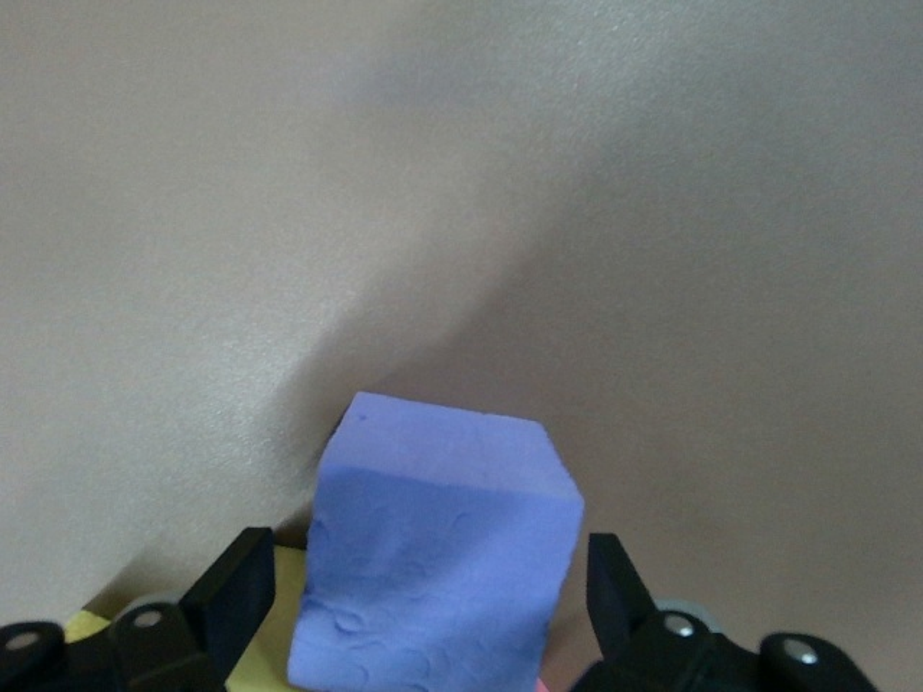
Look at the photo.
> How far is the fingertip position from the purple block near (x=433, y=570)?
39 mm
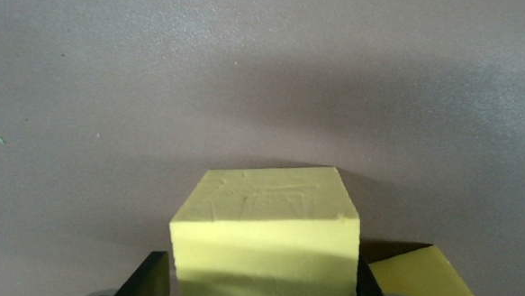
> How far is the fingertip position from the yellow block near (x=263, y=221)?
59 mm
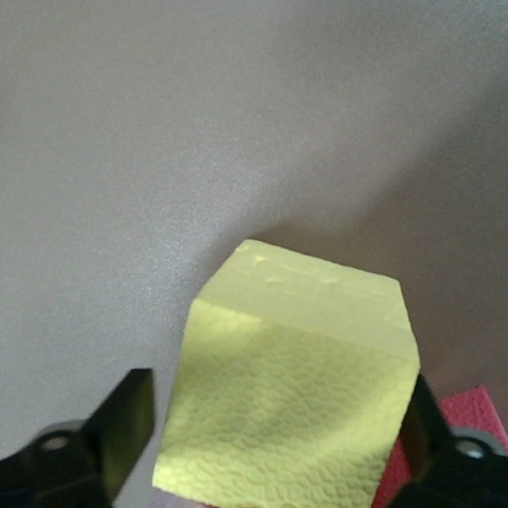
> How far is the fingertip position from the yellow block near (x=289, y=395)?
47 mm
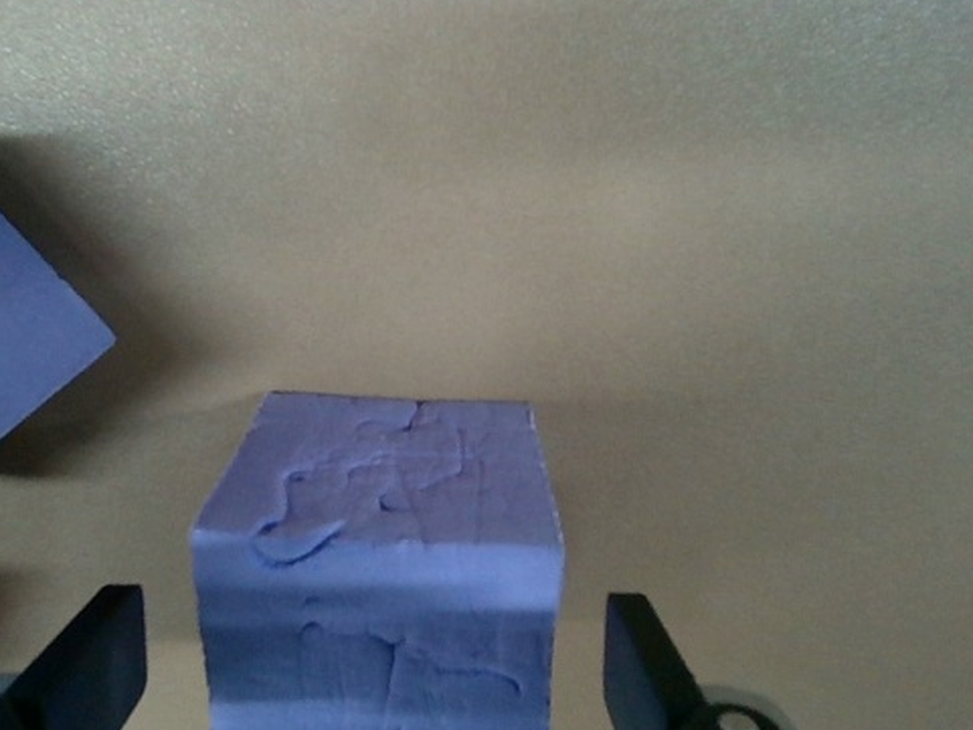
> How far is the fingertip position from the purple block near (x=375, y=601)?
38 mm
